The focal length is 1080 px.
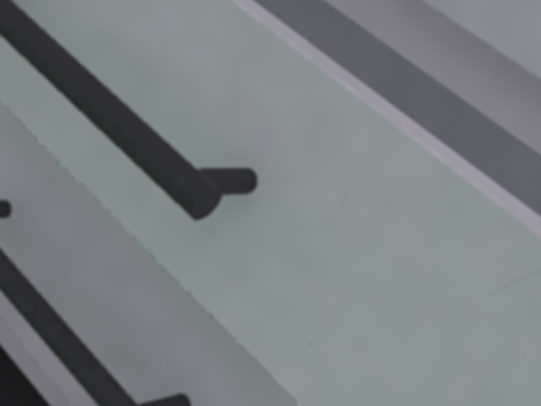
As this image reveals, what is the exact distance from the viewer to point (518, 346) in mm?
278

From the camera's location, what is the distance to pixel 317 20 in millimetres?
527

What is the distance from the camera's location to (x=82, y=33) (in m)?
0.356

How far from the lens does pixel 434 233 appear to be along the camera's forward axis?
28.9 cm

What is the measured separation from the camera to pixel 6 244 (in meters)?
0.447

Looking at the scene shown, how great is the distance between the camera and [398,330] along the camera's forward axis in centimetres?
29.6

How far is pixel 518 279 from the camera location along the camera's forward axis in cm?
27.8

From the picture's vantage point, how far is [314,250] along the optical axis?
0.309 metres
